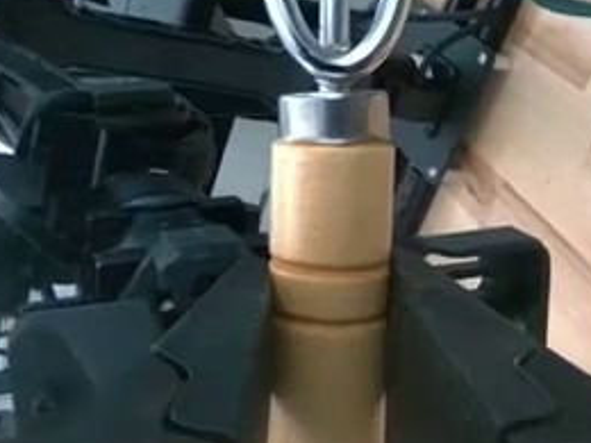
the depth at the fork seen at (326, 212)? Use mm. 94
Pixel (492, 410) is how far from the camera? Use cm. 6.8
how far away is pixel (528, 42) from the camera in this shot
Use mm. 579
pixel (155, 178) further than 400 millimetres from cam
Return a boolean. false
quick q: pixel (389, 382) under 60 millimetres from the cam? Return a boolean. false
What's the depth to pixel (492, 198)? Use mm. 607
